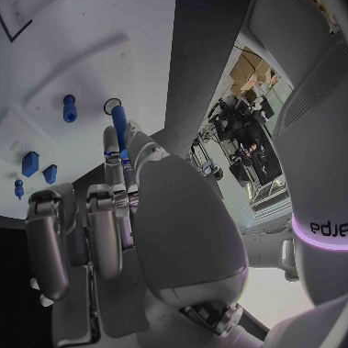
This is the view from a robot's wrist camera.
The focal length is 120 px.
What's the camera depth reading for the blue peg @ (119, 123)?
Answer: Approximately 12 cm.
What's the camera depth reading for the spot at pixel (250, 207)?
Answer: Approximately 295 cm.
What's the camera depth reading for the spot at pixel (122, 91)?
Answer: Approximately 12 cm.
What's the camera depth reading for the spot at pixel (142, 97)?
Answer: Approximately 15 cm.
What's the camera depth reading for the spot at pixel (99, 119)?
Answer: Approximately 13 cm.
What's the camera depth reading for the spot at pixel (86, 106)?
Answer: Approximately 10 cm.
